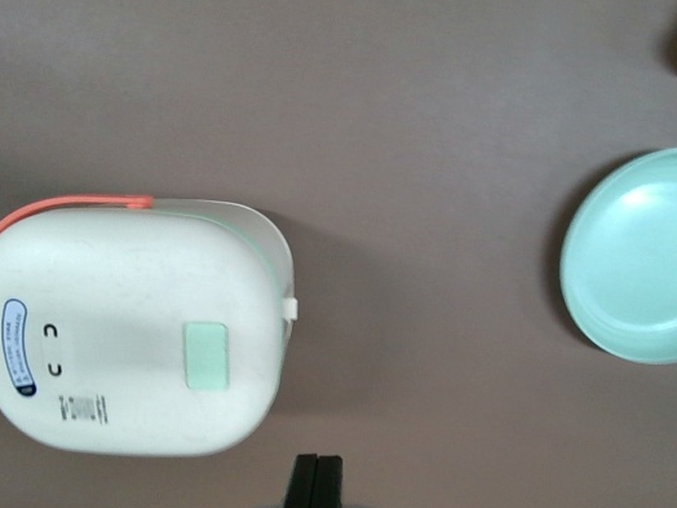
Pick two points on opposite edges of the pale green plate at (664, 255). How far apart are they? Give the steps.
Actual span ≈ 20.0 cm
Edge pixels: (660, 151), (660, 363)
Apparent span = 363 − 151 = 212 px
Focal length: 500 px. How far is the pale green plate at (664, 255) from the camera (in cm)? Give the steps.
Distance = focal length × actual span / apparent span = 500 × 20.0 / 212 = 47.2 cm
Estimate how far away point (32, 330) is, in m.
0.30
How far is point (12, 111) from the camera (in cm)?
43.7
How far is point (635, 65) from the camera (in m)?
0.43
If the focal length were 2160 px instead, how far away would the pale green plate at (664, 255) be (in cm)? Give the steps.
Distance = focal length × actual span / apparent span = 2160 × 20.0 / 212 = 203.8 cm
